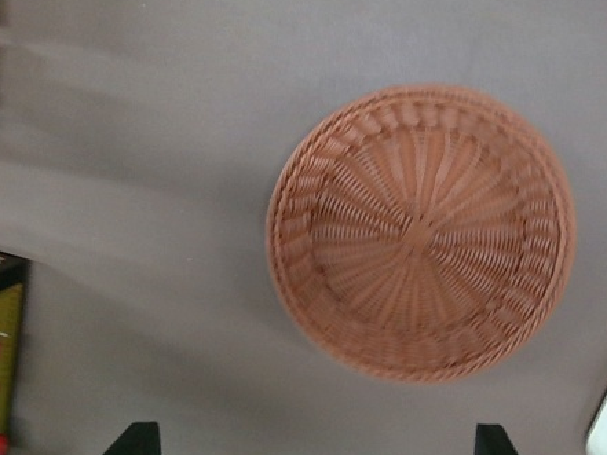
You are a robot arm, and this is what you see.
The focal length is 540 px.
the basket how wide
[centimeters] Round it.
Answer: That'd be about 29cm.
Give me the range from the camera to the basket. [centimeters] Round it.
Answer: Maybe 55cm.
